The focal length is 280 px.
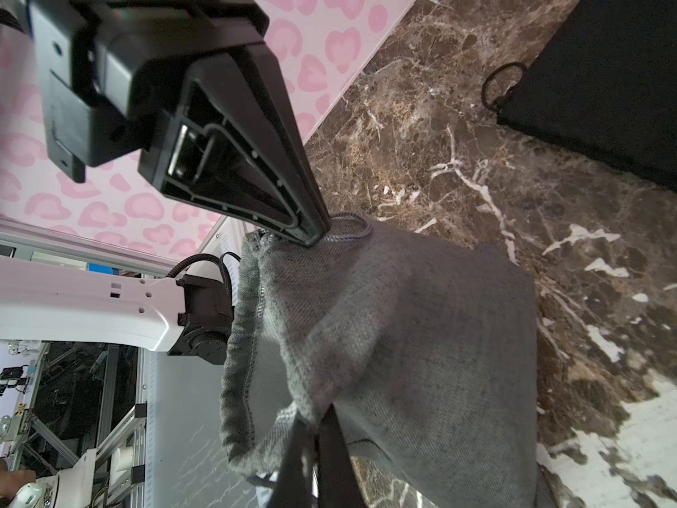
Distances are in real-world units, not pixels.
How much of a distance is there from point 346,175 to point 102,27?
34.2 cm

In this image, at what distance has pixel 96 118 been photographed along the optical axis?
8.8 cm

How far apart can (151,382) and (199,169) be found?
2.461 feet

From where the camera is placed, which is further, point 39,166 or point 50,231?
point 50,231

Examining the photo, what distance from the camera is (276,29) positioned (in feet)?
1.417

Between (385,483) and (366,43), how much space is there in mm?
583

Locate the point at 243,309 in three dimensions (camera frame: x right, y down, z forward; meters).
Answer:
(-0.045, 0.025, 0.131)

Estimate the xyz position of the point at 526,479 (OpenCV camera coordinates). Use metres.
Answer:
(0.107, 0.122, 0.175)

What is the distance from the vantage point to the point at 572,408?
0.694 feet

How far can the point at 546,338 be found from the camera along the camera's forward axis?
22.9 cm

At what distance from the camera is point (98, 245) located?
0.549m

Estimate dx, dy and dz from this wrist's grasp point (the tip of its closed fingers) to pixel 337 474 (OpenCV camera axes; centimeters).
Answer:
(0.8, -0.5, -3.0)

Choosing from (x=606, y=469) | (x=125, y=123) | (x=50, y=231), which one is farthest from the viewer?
(x=50, y=231)

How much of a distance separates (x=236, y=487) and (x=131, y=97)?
18.77 inches

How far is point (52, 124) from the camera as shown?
0.094 meters

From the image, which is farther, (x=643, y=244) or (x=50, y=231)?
(x=50, y=231)

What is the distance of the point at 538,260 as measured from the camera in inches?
9.64

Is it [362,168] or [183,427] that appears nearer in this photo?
[362,168]

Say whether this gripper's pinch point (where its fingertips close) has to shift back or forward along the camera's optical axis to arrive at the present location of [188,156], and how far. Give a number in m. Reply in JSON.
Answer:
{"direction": "forward", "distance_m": 0.025}

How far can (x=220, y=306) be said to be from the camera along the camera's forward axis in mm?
344

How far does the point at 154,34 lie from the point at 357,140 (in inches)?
13.74

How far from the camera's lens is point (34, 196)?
0.451 meters

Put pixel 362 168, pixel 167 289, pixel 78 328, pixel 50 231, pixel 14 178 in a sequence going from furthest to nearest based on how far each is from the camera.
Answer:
pixel 50 231 > pixel 14 178 > pixel 362 168 > pixel 167 289 > pixel 78 328

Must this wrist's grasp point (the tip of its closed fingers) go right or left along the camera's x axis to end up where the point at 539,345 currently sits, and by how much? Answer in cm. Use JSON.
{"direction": "right", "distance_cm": 16.0}

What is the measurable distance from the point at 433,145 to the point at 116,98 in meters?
0.311

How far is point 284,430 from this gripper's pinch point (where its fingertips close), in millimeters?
11

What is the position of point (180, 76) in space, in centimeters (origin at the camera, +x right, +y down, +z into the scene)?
(-5.5, -5.7, 9.4)
